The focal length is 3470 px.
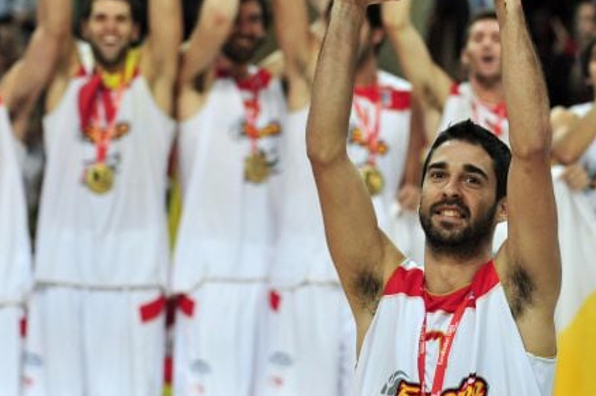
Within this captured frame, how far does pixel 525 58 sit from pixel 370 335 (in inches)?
44.3

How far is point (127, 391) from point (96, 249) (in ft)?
2.31

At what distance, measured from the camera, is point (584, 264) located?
676 inches

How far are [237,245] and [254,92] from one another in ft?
2.68

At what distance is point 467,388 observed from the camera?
32.7 ft

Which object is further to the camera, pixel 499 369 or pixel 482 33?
pixel 482 33

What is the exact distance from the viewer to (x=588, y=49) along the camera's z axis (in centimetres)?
1744

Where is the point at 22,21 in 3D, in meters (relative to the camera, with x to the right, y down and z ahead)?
(-2.01, -1.29, 25.35)

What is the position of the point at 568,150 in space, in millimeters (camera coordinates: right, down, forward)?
(1299, -227, 16742)

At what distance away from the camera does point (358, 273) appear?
10523 mm

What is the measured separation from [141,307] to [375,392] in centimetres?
644

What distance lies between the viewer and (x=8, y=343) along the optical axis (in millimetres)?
16394

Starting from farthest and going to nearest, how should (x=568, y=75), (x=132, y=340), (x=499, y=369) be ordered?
(x=568, y=75) > (x=132, y=340) > (x=499, y=369)

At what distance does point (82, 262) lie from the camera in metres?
16.6

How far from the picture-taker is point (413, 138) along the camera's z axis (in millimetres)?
17682

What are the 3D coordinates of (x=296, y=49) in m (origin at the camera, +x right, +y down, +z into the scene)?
(-0.01, -0.71, 16.71)

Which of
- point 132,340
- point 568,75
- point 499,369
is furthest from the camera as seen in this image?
point 568,75

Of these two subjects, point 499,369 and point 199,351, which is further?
point 199,351

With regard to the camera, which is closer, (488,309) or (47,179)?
(488,309)

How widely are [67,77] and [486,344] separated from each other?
7.34m

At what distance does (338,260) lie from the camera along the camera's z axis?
10553 millimetres

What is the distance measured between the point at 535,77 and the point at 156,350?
23.4ft

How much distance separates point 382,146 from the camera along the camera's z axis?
17211mm
